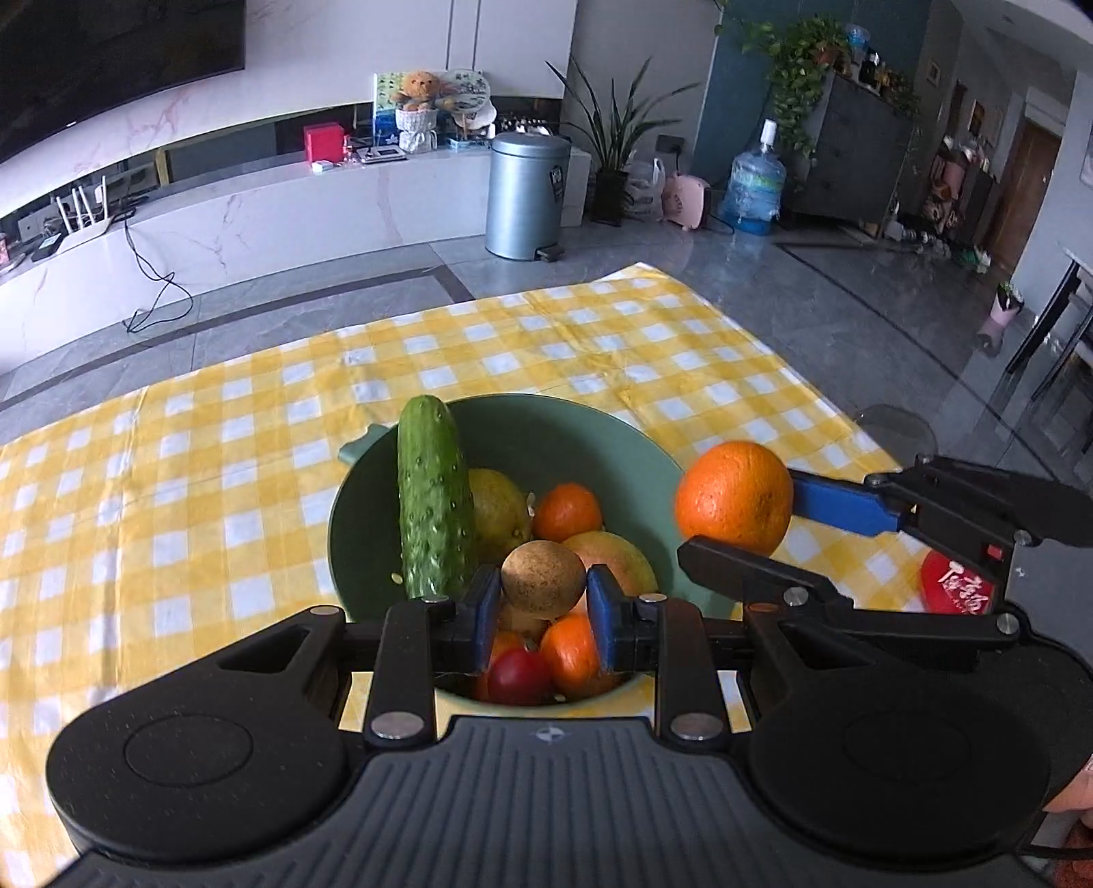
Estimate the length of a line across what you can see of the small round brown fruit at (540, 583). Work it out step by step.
Real span ≈ 2.2 cm
Opposite edges: (531, 614), (553, 542)
Span in the image = sqrt((553 - 531)^2 + (614 - 542)^2) = 75 px
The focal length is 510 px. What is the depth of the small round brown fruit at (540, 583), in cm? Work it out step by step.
Depth = focal length * real span / span in the image = 510 * 2.2 / 75 = 15.0 cm
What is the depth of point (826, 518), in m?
0.162
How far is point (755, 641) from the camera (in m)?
0.086
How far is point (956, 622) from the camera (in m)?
0.093
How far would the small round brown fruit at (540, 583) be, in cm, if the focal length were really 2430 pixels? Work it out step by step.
Depth = focal length * real span / span in the image = 2430 * 2.2 / 75 = 71.3 cm
